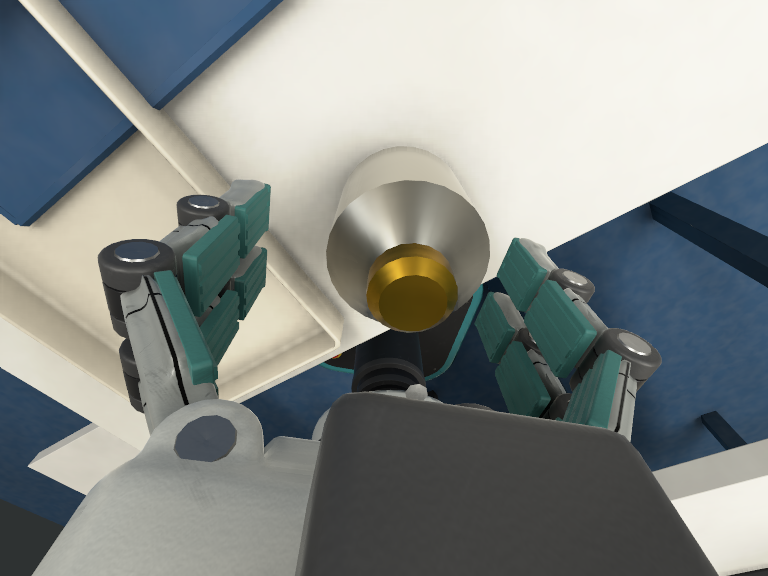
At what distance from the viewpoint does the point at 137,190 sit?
0.248 metres

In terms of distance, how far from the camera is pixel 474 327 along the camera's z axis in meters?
1.264

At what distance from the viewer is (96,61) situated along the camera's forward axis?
0.621 feet

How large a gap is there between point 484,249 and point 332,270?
0.081 metres

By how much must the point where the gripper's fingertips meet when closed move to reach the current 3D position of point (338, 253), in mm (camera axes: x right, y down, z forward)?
(-24, -11, 35)

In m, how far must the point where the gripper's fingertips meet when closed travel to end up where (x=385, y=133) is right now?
0.124

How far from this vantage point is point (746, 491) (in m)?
0.503

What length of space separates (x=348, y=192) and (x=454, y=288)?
85mm

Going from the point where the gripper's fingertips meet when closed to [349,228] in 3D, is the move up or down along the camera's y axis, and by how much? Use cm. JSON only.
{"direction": "up", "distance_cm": 2.3}

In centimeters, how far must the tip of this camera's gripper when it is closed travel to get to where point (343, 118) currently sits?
13.0

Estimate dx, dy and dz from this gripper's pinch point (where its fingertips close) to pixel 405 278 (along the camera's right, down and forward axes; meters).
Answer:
(0.009, 0.002, 0.003)

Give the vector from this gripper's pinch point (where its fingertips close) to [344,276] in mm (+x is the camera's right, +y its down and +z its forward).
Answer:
(-21, 0, 38)

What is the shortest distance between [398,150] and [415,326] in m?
0.119

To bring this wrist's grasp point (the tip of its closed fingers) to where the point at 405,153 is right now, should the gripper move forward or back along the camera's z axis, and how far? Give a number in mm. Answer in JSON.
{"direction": "forward", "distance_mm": 69}

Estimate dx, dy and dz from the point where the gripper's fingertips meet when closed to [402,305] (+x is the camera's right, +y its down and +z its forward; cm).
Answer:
(0.8, 1.4, 1.1)

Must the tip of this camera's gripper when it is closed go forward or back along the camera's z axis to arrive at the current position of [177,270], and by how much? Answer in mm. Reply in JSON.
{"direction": "back", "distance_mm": 54}

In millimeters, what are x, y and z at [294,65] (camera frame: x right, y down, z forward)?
(-53, -131, 212)

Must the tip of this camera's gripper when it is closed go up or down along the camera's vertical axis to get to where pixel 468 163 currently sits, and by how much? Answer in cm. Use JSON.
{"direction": "up", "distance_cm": 7.7}

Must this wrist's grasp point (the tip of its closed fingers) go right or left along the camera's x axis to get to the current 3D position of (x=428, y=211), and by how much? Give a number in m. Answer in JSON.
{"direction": "right", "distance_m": 0.021}

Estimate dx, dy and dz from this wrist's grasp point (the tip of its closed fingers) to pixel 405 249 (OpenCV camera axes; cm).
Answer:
(0.9, -1.1, 1.1)
